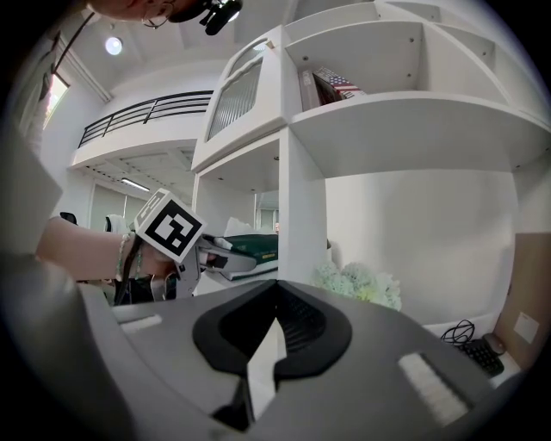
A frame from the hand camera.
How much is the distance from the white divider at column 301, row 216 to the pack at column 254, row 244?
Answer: Roughly 10.9 centimetres.
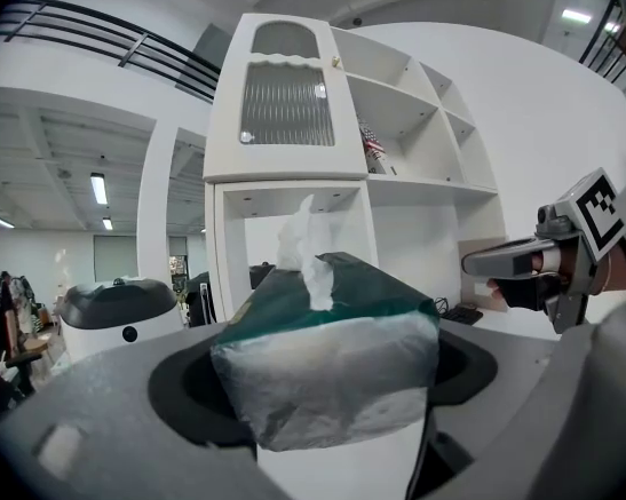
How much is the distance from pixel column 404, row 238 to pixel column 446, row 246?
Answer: Roughly 25.7 centimetres.
